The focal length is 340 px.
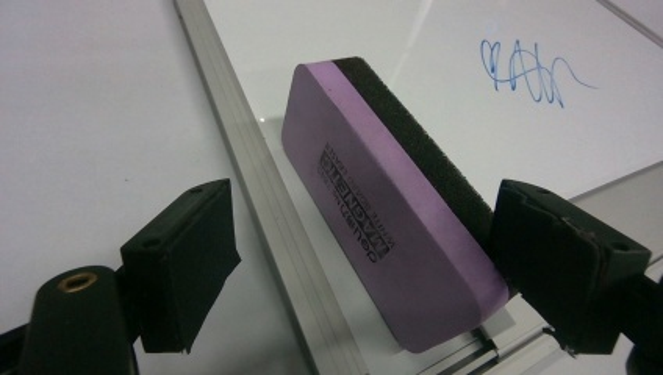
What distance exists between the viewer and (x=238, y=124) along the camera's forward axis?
17.0 cm

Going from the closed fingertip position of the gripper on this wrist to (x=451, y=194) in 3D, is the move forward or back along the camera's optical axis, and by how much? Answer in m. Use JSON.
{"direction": "back", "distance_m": 0.017}

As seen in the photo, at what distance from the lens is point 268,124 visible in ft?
0.592

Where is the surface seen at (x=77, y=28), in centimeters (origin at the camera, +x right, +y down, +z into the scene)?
(-15.0, -9.4, 19.9)

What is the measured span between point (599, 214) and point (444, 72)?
130 mm

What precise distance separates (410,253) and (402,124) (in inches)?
1.62

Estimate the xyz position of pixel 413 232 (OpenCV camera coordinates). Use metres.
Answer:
(0.023, 0.012, 0.094)

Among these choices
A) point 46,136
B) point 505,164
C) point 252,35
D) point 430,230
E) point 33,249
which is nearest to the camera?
point 430,230

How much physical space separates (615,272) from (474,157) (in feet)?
0.478

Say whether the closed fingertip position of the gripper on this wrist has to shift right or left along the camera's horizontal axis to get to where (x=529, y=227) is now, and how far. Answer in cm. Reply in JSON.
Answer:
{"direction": "right", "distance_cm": 3.5}

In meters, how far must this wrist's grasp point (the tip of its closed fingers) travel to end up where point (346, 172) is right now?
0.014

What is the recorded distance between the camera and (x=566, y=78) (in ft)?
0.882

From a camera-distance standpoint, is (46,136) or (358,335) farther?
(46,136)

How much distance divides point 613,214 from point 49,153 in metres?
0.294

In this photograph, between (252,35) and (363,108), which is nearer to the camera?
(363,108)

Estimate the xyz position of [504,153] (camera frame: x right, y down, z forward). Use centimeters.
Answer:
(10.4, -2.1, 20.5)

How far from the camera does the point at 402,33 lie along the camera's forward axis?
0.257m

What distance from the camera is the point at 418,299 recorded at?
100 millimetres

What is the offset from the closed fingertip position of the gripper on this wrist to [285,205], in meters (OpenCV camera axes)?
(-0.030, 0.000, 0.035)

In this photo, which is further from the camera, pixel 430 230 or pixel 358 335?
pixel 358 335

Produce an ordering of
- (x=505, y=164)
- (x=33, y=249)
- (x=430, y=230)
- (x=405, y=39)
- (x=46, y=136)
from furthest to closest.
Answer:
(x=405, y=39)
(x=505, y=164)
(x=46, y=136)
(x=33, y=249)
(x=430, y=230)

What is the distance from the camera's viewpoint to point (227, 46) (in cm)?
20.9

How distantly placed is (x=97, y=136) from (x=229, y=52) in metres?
0.089

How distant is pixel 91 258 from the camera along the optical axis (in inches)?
5.11

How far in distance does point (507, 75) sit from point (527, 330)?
0.188 metres

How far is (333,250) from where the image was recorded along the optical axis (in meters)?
0.146

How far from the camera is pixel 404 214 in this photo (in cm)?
9.5
